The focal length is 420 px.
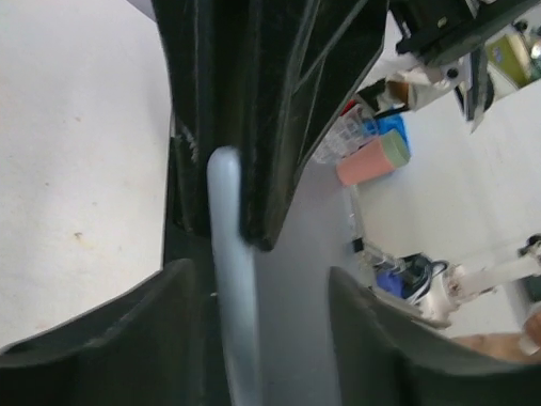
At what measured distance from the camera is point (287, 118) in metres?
0.09

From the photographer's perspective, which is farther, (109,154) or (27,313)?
(109,154)

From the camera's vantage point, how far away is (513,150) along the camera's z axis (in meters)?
2.32

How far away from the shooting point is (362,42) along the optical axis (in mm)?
126

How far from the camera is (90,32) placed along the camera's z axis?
0.58 meters

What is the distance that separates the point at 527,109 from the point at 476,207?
0.61 metres

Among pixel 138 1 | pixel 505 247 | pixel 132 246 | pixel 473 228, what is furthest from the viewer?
pixel 473 228

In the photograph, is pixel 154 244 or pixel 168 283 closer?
pixel 168 283

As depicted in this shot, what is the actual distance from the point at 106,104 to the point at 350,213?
64.1cm

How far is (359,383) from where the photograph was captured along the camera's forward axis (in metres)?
0.09

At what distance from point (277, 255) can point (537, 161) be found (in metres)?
2.08

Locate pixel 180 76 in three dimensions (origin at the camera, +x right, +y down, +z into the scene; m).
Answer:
(-0.019, -0.027, 0.092)

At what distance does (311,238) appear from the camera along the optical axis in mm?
817

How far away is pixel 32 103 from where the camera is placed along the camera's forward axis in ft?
1.52

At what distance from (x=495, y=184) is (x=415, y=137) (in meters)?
0.63

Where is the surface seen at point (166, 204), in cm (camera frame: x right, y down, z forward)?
(-13.7, 0.3, 55.8)

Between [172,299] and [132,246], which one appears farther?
[132,246]

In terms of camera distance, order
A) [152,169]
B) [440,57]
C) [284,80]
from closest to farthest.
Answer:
1. [284,80]
2. [440,57]
3. [152,169]

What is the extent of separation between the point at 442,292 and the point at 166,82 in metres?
0.82

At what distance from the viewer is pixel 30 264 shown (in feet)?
1.28

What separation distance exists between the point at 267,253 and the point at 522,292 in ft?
5.91

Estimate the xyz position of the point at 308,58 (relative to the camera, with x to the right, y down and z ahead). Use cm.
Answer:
(0.9, -3.5, 10.3)

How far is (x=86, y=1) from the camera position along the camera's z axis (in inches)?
23.58
